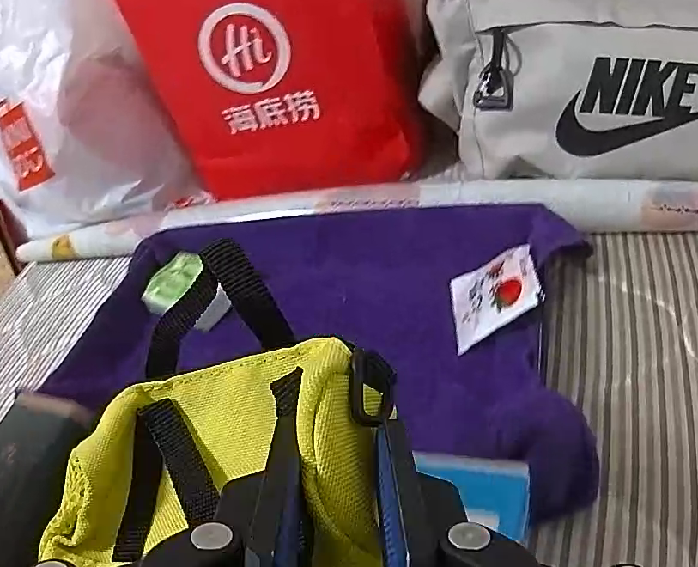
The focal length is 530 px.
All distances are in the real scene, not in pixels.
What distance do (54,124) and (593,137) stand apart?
481 mm

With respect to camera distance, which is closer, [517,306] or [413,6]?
[517,306]

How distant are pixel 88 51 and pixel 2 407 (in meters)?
0.35

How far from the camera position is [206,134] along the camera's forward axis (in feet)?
1.63

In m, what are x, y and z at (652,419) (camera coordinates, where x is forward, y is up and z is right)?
(0.243, -0.071, 0.162)

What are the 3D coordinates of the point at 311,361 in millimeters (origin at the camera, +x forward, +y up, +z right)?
(127, -19, -9)

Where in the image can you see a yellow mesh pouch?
(226, 454)

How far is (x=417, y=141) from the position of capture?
0.46m

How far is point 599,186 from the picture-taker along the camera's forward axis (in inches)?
13.46

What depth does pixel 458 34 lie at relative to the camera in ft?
1.25

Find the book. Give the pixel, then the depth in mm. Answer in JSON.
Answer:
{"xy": [11, 480], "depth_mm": 243}

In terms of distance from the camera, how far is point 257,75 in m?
0.43

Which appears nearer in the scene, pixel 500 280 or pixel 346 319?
pixel 500 280

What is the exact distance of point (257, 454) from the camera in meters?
0.13

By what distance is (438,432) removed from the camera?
0.27m

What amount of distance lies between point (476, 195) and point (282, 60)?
0.20m

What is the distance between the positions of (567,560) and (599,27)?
339 millimetres

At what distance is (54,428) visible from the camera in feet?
0.89

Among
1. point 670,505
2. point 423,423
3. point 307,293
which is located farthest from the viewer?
point 307,293
